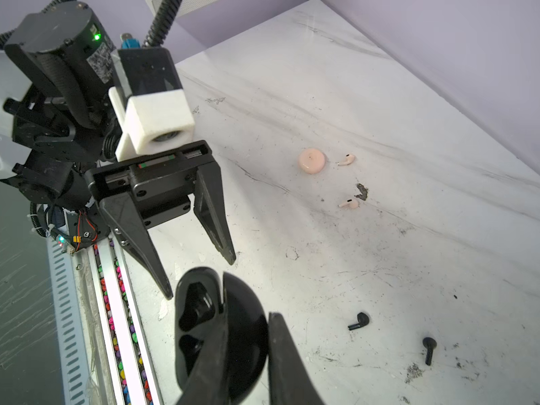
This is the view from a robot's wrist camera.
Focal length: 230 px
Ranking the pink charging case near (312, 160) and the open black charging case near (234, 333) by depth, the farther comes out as the pink charging case.
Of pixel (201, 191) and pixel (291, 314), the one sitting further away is pixel (291, 314).
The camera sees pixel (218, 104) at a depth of 52.3 cm.
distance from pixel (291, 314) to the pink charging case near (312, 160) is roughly 25.2 cm
